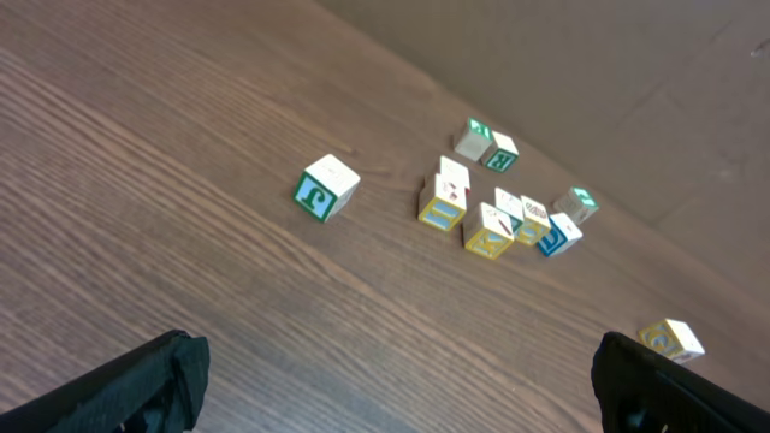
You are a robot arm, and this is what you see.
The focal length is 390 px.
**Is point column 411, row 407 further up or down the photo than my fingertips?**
In the photo, point column 411, row 407 appears further down.

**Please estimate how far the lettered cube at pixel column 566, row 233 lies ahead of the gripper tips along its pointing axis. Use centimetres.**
In the gripper's forward direction, the gap from the tips to the lettered cube at pixel column 566, row 233 measures 24.9 cm.

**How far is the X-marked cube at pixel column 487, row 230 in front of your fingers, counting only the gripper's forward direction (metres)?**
The gripper's remaining advance to be level with the X-marked cube at pixel column 487, row 230 is 0.204 m.

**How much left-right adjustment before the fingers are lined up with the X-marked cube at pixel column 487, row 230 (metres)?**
The sideways correction needed to align the end effector with the X-marked cube at pixel column 487, row 230 is 0.081 m to the right.

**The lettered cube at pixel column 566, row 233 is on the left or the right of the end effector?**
Relative to the end effector, the lettered cube at pixel column 566, row 233 falls on the right.

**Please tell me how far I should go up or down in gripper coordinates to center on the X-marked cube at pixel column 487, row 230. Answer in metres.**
In the gripper frame, the vertical correction needed to align with the X-marked cube at pixel column 487, row 230 is 0.073 m down.

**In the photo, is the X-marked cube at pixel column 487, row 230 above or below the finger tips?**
In the photo, the X-marked cube at pixel column 487, row 230 is above the finger tips.

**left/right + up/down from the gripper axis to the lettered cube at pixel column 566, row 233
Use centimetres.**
In the tool frame, pointing the fingers straight at the lettered cube at pixel column 566, row 233 calls for a shift of 16.7 cm to the right and 10.1 cm down.

